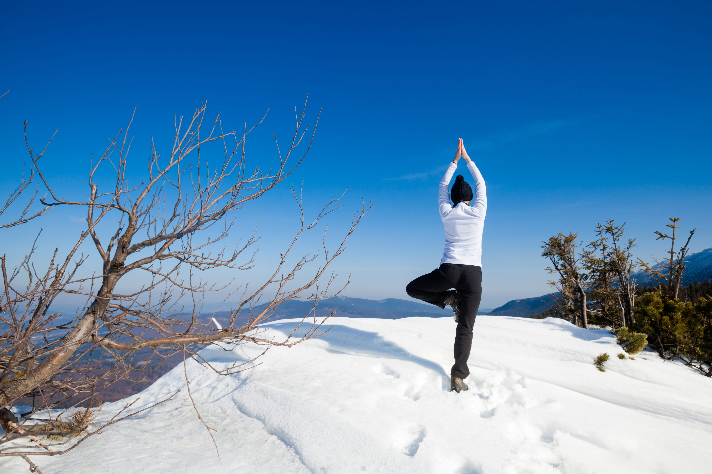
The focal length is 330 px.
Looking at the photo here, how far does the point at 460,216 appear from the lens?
3.57 m

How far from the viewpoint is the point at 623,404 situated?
3423mm

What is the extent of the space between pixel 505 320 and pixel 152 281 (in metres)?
5.81

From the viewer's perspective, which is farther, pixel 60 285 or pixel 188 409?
pixel 188 409

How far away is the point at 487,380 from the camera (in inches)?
140

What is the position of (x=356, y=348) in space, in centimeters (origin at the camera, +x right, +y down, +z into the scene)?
(1, 147, 437)

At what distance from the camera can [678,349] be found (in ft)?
17.2

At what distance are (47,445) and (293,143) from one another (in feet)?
10.6

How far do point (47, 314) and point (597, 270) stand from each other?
1120 centimetres

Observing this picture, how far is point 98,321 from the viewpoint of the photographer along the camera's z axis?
9.24ft

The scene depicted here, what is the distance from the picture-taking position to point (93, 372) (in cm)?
348

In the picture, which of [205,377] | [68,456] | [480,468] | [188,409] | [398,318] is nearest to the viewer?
[480,468]

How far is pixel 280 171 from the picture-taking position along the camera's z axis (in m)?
2.92

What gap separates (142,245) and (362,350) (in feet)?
9.21

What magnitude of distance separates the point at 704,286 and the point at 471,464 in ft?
102

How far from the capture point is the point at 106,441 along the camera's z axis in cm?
276

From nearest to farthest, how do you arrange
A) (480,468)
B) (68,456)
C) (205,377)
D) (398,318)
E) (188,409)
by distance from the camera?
(480,468), (68,456), (188,409), (205,377), (398,318)

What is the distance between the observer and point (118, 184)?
2.59 metres

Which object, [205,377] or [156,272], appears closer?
[156,272]

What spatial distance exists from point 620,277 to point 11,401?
32.5ft

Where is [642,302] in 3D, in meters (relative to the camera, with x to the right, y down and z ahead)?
(4.95, 1.14, 5.78)

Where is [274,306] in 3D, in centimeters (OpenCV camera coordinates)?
(-73, 63, 299)

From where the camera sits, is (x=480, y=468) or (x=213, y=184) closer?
(x=480, y=468)
